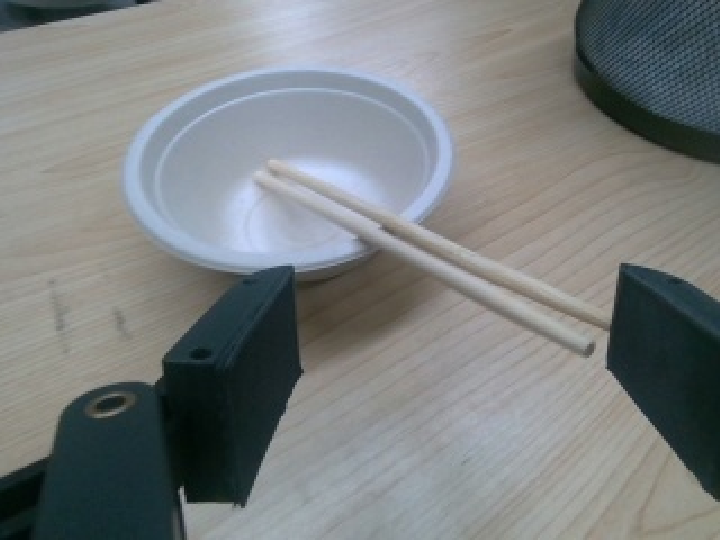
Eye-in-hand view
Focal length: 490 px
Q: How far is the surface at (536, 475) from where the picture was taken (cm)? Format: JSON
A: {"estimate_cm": 15.8}
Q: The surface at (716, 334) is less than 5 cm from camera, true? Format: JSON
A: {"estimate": false}
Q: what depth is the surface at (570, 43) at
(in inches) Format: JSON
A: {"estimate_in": 13.7}
